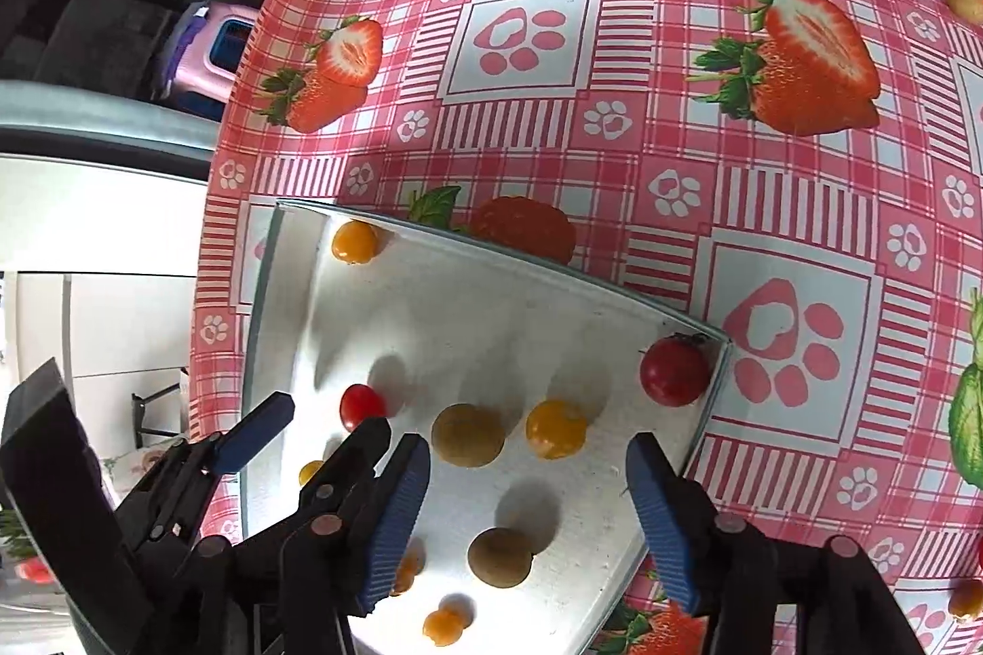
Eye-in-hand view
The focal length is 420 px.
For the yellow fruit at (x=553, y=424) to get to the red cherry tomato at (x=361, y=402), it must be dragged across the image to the left.
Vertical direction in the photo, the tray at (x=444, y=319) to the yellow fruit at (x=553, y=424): down.
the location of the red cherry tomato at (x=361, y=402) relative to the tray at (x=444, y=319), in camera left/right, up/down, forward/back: 3.9 cm to the left, 3.7 cm down and 0.1 cm forward
